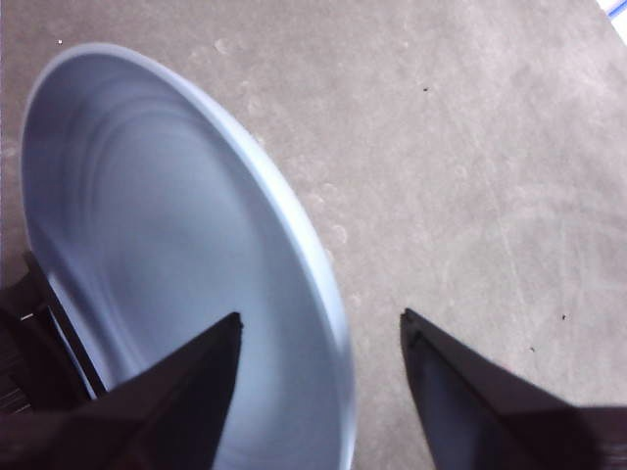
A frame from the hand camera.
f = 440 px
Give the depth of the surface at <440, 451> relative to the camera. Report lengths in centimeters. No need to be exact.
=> 11 centimeters
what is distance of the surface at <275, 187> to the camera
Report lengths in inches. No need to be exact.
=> 5 inches
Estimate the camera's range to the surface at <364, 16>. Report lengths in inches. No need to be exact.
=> 17 inches
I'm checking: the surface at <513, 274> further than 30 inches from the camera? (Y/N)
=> N
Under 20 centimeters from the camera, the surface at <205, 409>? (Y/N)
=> Y
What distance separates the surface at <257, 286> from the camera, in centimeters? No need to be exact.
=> 17 centimeters
